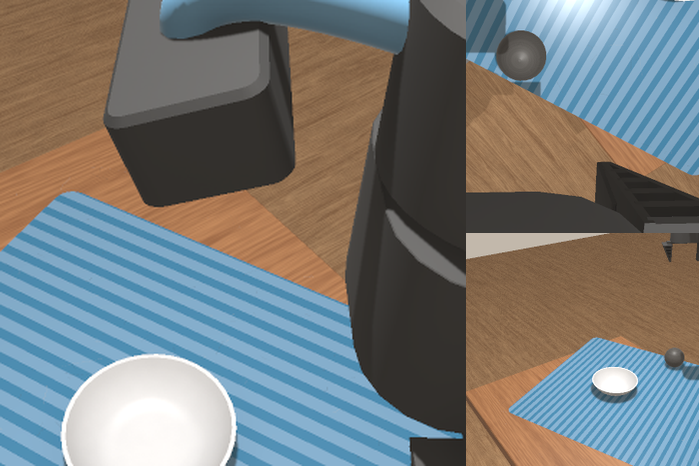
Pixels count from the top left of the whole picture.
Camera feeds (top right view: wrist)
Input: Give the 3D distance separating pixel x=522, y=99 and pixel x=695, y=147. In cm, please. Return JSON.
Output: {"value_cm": 99.5}
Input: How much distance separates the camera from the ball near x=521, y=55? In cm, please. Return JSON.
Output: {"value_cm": 35.5}
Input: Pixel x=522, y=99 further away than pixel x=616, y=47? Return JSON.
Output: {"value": true}
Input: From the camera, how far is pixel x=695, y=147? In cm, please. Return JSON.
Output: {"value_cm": 47.7}
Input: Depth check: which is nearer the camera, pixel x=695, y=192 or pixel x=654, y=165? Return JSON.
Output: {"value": "pixel x=654, y=165"}
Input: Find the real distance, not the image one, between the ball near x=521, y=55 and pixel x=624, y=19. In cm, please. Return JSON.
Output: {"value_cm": 13.5}
